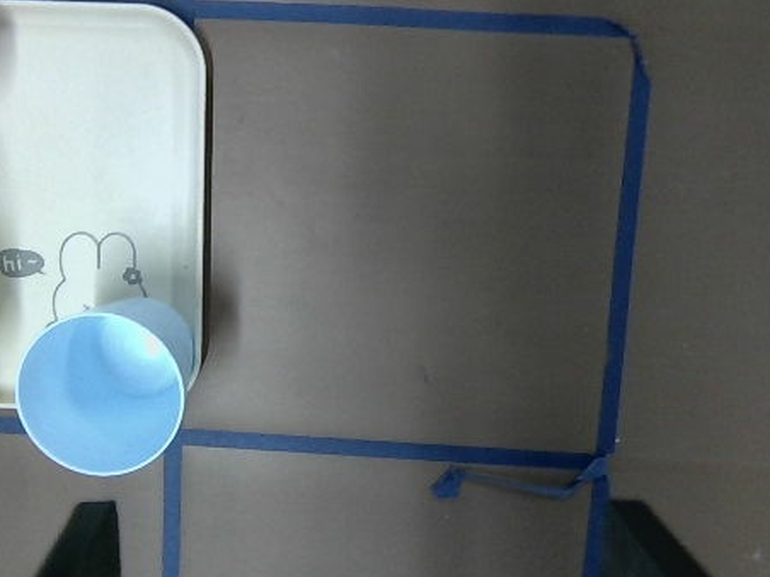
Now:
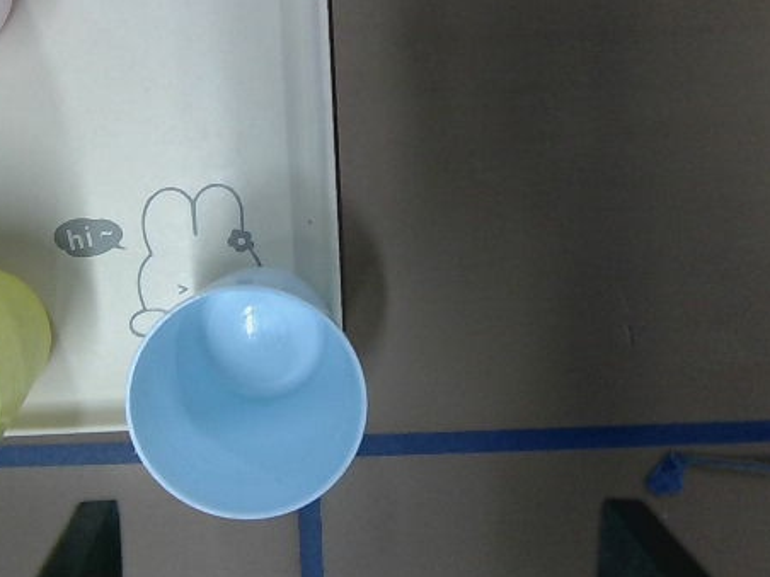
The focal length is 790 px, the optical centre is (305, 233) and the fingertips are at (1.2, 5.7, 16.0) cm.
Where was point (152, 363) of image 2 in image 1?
[42, 361]
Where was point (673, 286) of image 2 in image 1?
[461, 342]
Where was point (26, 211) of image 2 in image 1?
out of view
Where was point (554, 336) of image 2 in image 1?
[368, 370]
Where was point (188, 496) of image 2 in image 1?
[56, 456]
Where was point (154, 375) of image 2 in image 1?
[44, 370]
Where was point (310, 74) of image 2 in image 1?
[190, 160]
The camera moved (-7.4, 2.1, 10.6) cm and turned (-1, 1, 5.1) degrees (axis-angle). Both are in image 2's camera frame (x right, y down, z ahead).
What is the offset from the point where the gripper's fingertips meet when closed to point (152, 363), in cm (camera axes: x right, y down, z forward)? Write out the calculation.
Same point in image 1: (42, 361)
Lens distortion: small
Without the rotation = (42, 361) rotated by (1, -1, -5.1) degrees = (39, 371)
Parallax in x = 39 - 152 = -113 px
Pixels from centre = 39 - 305 = -266 px
Depth = (focal length * move right - pixels from centre * move ahead) / parallax = (790 * (-7.4) - (-266) * 10.6) / (-113) = (-5846 - (-2819.6)) / (-113) = -3026.4 / (-113) = 26.8 cm
Right of the camera = (x - centre x) * depth / focal length = (152 - 305) * 26.8 / 790 = -5.2 cm
Down from the camera = (y - centre y) * depth / focal length = (363 - 233) * 26.8 / 790 = 4.4 cm
From the fingertips = (right, down, depth) - fingertips = (-5.2, 4.4, 26.8) - (1.2, 5.7, 16.0) = (-6.4, -1.3, 10.8) cm
Would the fingertips close on that exact spot? no
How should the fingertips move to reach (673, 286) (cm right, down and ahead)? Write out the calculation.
Same point in image 1: (461, 342)
Lens distortion: small
Without the rotation = (461, 342) rotated by (1, -1, -5.1) degrees = (455, 314)
Parallax in x = 455 - 673 = -218 px
Pixels from centre = 455 - 305 = 150 px
Depth = (focal length * move right - pixels from centre * move ahead) / parallax = (790 * (-7.4) - 150 * 10.6) / (-218) = (-5846 - 1590) / (-218) = -7436 / (-218) = 34.1 cm
Right of the camera = (x - centre x) * depth / focal length = (673 - 305) * 34.1 / 790 = 15.9 cm
Down from the camera = (y - centre y) * depth / focal length = (286 - 233) * 34.1 / 790 = 2.3 cm
From the fingertips = (right, down, depth) - fingertips = (15.9, 2.3, 34.1) - (1.2, 5.7, 16.0) = (14.7, -3.4, 18.1) cm
Would the fingertips close on that exact spot? no
